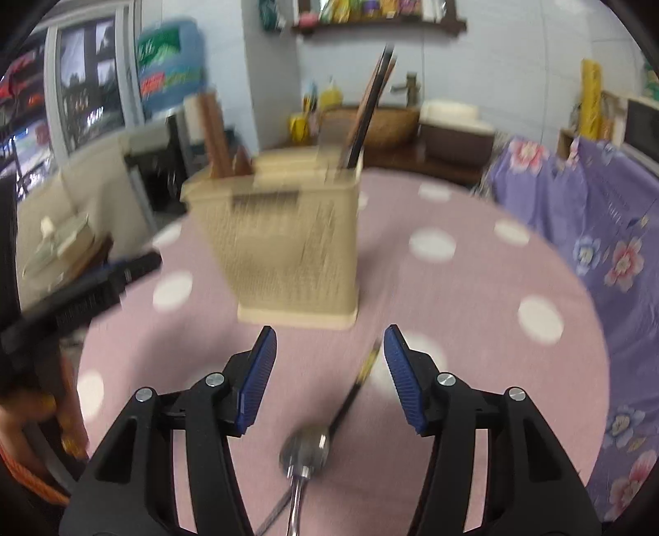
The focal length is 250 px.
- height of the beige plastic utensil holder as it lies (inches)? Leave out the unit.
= 6.0
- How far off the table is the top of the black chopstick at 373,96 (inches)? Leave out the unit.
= 9.5
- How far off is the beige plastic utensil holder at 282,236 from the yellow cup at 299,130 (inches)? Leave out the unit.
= 39.6
